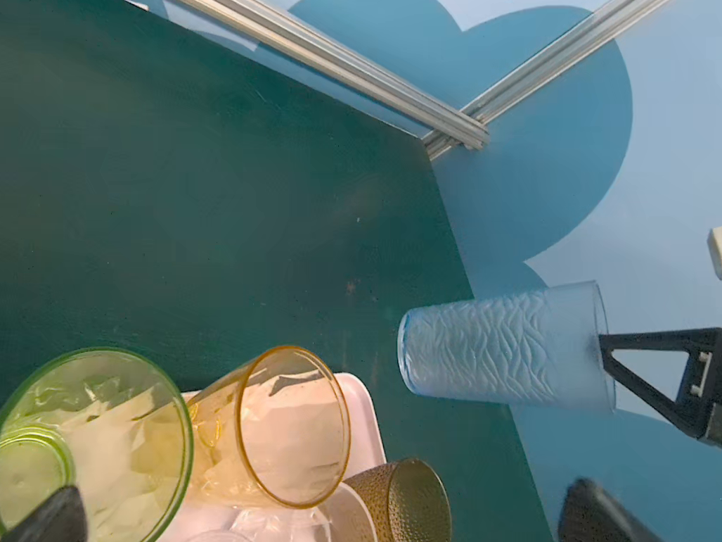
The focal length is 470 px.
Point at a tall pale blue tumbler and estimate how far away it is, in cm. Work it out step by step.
Location: (513, 348)
Endpoints: (400, 371), (598, 346)
Span in pixels = sqrt((598 - 400)**2 + (371 - 346)**2) = 200 px
True span ~ 15.2 cm
Depth = focal length * true span / span in pixels = 470 * 15.2 / 200 = 35.7 cm
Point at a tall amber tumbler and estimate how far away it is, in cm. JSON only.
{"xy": [270, 415], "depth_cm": 28.7}
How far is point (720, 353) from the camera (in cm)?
29.3
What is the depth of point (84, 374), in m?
0.220
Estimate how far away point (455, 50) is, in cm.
72.4
